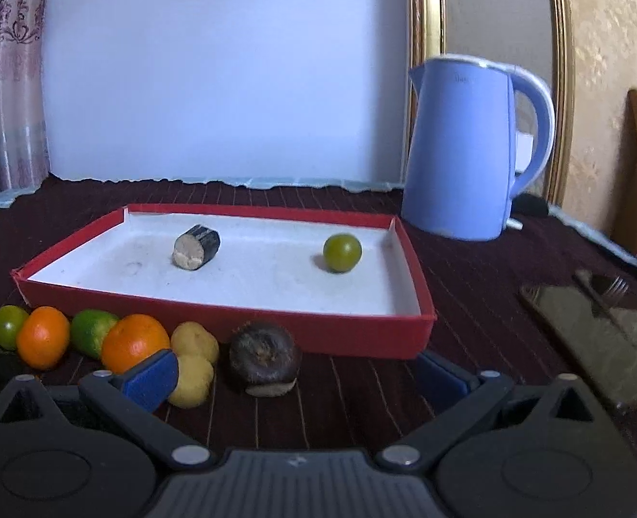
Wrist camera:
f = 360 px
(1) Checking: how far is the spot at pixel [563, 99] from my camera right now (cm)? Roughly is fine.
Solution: 63 cm
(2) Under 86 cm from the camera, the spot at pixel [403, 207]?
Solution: Yep
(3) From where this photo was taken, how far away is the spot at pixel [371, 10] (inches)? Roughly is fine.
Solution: 29 in
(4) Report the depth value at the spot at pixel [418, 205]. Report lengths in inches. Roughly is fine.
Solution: 18 in
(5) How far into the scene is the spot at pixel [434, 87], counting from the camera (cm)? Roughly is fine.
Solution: 40 cm
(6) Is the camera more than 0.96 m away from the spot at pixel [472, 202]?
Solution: Nope
